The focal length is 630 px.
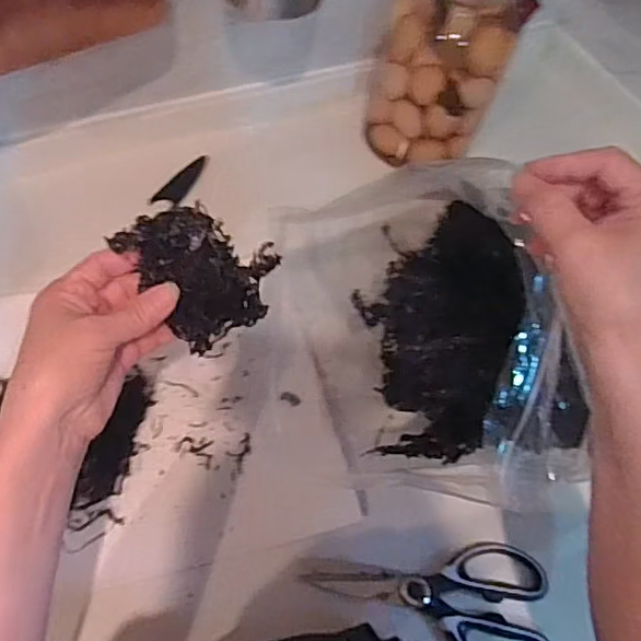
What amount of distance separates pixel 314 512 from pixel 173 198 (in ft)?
1.30

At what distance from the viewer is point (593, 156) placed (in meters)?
0.33

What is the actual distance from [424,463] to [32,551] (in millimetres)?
271

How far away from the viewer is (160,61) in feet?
2.27

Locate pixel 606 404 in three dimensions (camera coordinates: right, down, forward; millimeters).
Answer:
(143, 40, 337)

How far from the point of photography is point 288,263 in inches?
25.20

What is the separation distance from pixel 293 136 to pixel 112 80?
0.743 feet

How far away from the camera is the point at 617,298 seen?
0.31 meters

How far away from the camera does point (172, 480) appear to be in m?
0.55

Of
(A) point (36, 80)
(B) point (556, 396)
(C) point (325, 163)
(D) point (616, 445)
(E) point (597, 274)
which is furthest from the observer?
(C) point (325, 163)

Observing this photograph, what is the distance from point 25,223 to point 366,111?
17.18 inches

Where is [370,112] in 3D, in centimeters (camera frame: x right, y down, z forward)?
(5.8, -26.0, 76.2)

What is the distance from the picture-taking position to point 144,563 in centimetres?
51.3

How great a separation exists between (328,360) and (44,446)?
357mm

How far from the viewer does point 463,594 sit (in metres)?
0.53

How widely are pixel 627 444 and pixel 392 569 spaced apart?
0.26 m

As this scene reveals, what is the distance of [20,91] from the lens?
0.64 meters

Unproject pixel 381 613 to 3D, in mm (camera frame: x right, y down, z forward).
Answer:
(44, 224, 514)

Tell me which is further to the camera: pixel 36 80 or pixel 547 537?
pixel 36 80

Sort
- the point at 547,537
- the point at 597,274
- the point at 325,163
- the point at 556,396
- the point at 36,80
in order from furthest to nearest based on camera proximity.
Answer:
the point at 325,163 > the point at 36,80 > the point at 547,537 > the point at 556,396 > the point at 597,274

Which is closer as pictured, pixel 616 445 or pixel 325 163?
pixel 616 445

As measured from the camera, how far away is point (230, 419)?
584 mm
